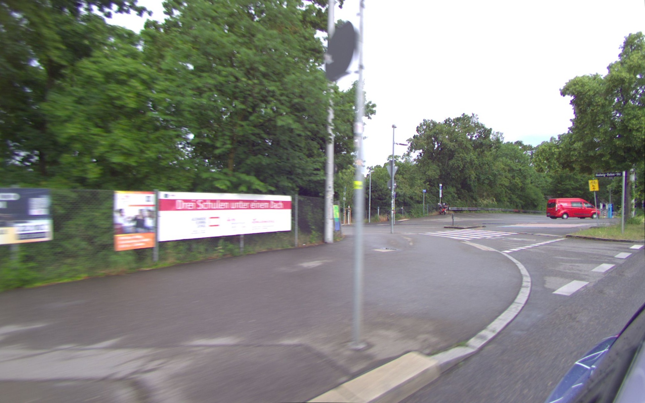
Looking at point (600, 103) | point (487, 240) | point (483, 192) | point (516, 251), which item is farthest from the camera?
point (483, 192)

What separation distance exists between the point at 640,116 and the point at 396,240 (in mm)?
17449

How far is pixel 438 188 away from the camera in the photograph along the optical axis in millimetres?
42812

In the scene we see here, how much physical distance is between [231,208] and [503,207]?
5577 centimetres

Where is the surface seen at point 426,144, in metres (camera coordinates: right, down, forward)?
(13.77, -6.54, 42.54)

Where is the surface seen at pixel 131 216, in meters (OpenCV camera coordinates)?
(-3.67, 0.35, 6.55)

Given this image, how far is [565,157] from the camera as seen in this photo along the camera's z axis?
22.1 m

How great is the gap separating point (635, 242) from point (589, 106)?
457 inches

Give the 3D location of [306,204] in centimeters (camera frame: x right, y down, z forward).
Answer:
(-51, 27, 1420)

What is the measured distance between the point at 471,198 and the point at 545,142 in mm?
26068

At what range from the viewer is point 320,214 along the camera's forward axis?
12.7 m

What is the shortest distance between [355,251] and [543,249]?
6470 millimetres

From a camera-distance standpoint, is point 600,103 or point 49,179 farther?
point 600,103

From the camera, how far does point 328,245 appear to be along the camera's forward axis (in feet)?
35.0

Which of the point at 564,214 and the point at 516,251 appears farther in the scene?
the point at 564,214

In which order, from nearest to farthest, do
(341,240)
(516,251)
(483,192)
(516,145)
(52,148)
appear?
(52,148), (516,251), (341,240), (483,192), (516,145)

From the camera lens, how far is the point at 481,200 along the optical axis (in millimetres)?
49329

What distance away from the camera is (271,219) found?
31.0 ft

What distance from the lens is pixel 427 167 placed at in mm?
47397

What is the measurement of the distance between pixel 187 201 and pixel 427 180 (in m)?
40.8

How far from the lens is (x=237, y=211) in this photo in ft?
27.8

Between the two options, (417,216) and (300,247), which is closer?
(300,247)

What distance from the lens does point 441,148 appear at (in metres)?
44.1
